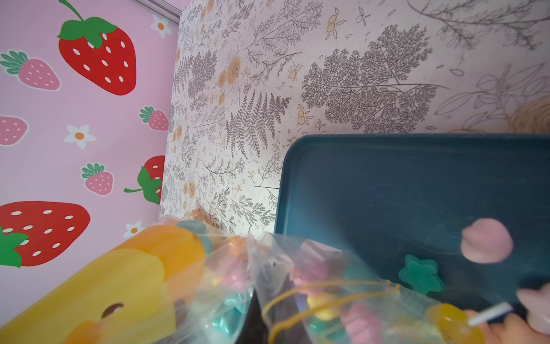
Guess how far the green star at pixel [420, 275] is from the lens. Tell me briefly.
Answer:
Maybe 13.0 cm.
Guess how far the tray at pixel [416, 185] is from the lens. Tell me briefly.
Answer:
Maybe 14.1 cm.
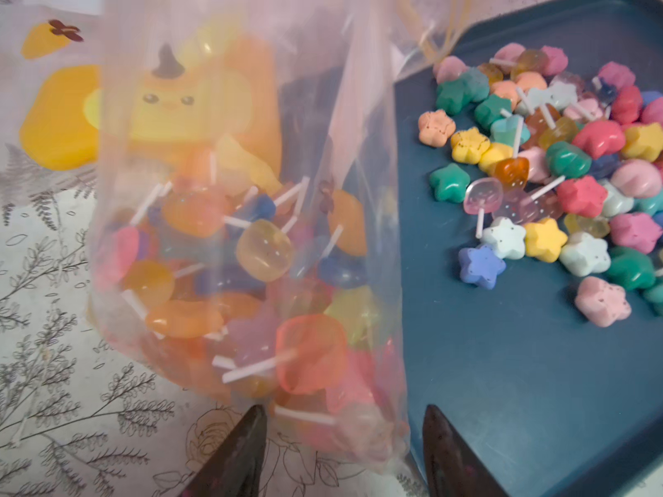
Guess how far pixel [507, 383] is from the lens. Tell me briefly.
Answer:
Maybe 13.0 cm.
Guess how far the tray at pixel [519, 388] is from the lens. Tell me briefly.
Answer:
Maybe 12.9 cm.
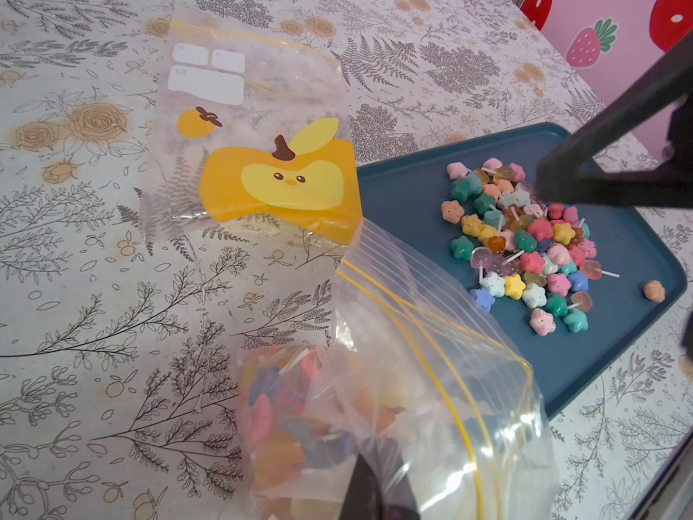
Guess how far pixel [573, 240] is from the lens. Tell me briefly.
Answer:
Maybe 32.9 cm.
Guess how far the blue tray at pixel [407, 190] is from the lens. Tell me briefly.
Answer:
Maybe 33.4 cm.
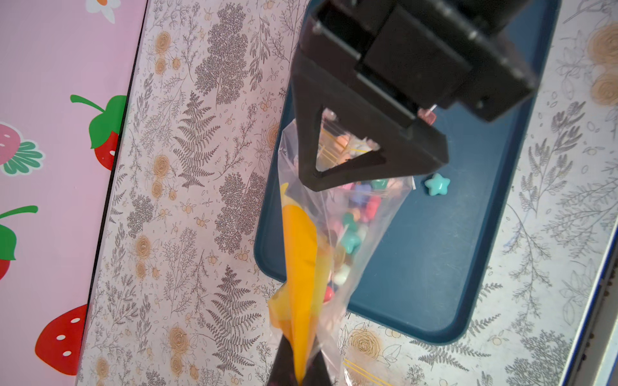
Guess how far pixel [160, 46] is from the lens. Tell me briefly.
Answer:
Maybe 40.1 cm.
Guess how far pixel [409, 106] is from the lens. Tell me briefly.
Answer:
Maybe 6.8 cm.
